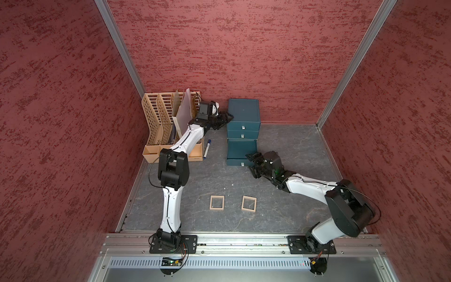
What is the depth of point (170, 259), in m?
0.738
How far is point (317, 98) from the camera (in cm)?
110.3
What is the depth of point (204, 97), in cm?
108.4
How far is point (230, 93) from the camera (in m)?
1.074
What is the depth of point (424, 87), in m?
0.596
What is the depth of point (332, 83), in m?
1.021
